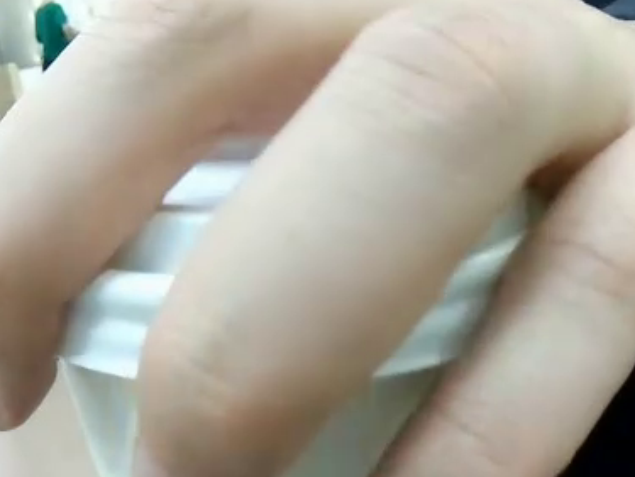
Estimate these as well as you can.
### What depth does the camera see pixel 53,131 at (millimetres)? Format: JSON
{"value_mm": 65}

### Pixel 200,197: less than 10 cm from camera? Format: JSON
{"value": true}

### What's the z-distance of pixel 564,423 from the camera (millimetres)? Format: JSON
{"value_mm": 62}

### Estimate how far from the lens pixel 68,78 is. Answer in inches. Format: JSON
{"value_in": 2.6}

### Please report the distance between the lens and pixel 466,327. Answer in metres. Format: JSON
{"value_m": 0.069}

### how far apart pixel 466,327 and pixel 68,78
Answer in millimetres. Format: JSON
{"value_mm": 55}

